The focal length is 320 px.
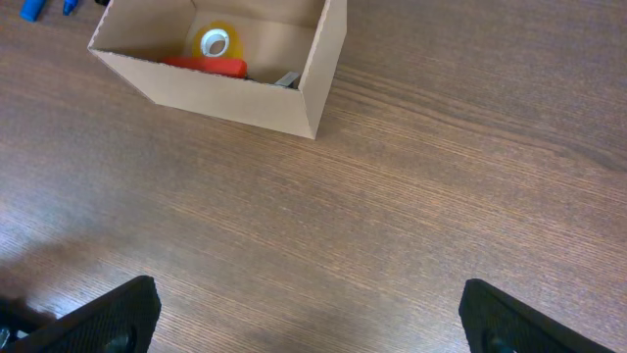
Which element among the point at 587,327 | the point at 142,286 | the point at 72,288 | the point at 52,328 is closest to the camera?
the point at 52,328

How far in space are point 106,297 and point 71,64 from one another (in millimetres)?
437

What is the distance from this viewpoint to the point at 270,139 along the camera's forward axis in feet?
1.108

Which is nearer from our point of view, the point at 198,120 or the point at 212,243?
the point at 212,243

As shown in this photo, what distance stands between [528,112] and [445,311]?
0.688ft

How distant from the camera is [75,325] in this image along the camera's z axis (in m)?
0.064

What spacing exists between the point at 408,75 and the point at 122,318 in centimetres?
33.1

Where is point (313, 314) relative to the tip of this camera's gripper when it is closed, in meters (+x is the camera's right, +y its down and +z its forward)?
(0.002, 0.093, 0.196)

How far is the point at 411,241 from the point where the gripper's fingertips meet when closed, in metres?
0.224

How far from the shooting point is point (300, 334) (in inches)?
11.35

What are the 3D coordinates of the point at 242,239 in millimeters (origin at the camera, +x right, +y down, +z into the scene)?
(-68, 64, 315)

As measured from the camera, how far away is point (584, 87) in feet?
1.025

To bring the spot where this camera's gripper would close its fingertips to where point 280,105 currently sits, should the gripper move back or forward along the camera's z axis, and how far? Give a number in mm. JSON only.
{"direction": "forward", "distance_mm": 172}

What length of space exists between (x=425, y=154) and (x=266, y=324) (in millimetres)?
222

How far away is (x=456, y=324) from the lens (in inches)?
10.85

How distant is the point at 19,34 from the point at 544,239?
2.142 ft

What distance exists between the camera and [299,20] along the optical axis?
35.8cm

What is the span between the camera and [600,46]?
32.1 cm

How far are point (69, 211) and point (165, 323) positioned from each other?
0.166 m

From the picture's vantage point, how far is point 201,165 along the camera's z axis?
0.340 meters

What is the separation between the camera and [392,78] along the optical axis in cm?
33.8

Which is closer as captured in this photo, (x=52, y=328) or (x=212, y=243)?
(x=52, y=328)

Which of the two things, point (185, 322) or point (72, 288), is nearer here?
point (185, 322)

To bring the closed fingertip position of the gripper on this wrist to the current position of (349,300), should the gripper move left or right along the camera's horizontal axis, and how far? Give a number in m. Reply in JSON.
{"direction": "right", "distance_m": 0.036}

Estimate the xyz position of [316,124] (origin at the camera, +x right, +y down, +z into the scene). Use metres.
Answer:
(0.006, -0.052, 0.325)

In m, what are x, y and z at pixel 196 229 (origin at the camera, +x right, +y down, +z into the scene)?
(-0.116, 0.056, 0.323)

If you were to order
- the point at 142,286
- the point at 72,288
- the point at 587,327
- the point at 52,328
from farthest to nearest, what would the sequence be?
1. the point at 72,288
2. the point at 587,327
3. the point at 142,286
4. the point at 52,328
